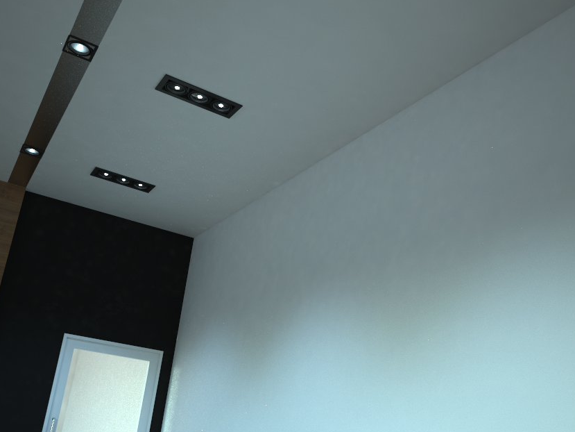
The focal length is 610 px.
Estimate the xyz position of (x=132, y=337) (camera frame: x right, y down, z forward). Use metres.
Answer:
(-1.90, 1.49, 7.49)

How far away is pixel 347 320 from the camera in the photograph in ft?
15.1

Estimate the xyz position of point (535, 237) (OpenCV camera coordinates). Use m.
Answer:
(1.34, 0.11, 3.29)

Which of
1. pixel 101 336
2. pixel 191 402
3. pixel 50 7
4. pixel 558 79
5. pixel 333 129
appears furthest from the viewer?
pixel 101 336

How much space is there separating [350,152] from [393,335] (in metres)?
1.82

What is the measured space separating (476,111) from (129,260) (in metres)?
5.06

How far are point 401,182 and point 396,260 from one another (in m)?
0.60

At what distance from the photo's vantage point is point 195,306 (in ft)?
24.6

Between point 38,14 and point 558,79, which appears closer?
point 558,79

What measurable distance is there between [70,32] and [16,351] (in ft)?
13.0

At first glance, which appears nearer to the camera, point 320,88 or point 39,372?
point 320,88

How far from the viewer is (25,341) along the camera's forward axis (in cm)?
688

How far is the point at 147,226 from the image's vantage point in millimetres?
7978

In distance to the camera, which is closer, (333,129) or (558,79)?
(558,79)

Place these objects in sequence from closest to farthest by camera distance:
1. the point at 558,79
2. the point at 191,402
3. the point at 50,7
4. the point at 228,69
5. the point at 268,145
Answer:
the point at 558,79 → the point at 50,7 → the point at 228,69 → the point at 268,145 → the point at 191,402

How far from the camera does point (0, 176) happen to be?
7.01 meters

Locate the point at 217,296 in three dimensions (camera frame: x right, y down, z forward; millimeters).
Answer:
(-798, 914, 6981)

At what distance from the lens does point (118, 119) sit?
215 inches

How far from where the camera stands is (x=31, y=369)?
6835 millimetres

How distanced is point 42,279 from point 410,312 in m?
4.82

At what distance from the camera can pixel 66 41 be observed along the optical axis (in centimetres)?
448

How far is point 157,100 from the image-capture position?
508 centimetres

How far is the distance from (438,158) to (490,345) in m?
1.42
